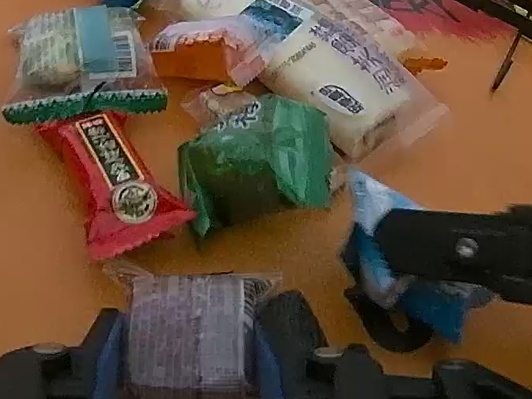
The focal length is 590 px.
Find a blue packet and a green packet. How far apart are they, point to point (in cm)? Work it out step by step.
Blue packet: pixel (369, 269), depth ≈ 16.6 cm
Green packet: pixel (260, 157), depth ≈ 17.6 cm
Gap in the image plane ≈ 4.6 cm
Depth gap = 17.6 − 16.6 = 1.0 cm
Distance = √(gap in the image plane² + depth gap²) = √(4.6² + 1.0²) = 4.7 cm
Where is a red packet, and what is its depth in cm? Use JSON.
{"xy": [122, 181], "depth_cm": 18.7}
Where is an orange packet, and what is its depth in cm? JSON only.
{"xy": [205, 51], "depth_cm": 22.7}
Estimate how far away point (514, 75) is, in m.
0.301
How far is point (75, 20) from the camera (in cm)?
23.6
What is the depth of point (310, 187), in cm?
17.1
